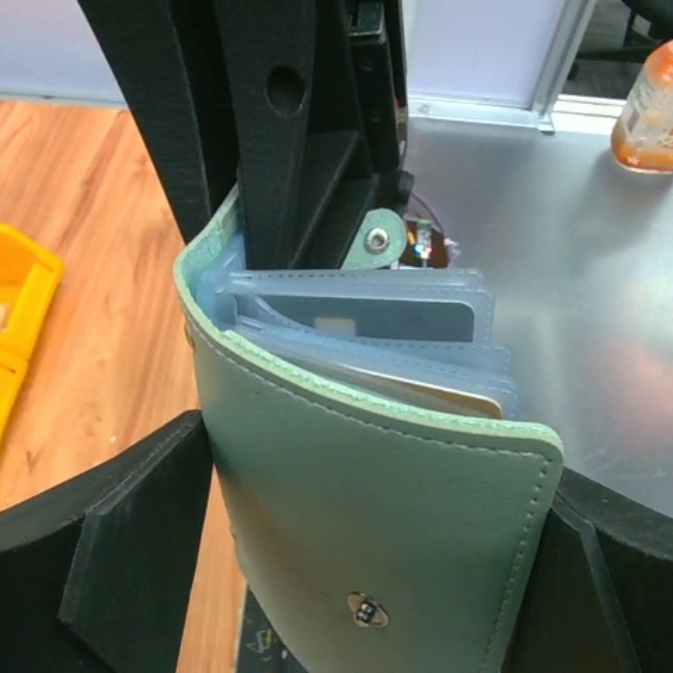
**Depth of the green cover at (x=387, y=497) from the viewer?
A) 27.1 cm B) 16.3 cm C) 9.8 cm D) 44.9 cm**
C

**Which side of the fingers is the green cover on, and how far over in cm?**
right: 1.0 cm

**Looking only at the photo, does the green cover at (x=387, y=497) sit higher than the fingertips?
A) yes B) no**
B

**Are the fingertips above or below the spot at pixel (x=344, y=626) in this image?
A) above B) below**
A

